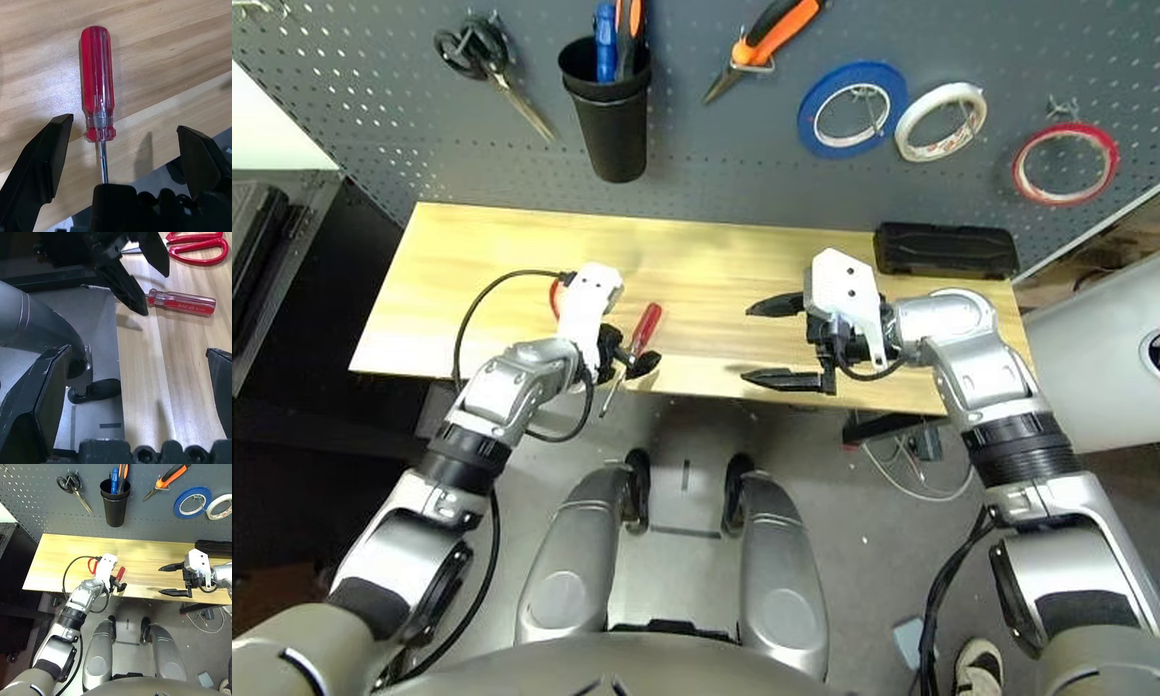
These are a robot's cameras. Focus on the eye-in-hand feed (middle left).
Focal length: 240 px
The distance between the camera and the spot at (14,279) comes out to 1058mm.
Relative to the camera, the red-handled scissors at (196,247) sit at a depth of 348mm.
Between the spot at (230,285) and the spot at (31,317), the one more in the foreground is the spot at (230,285).
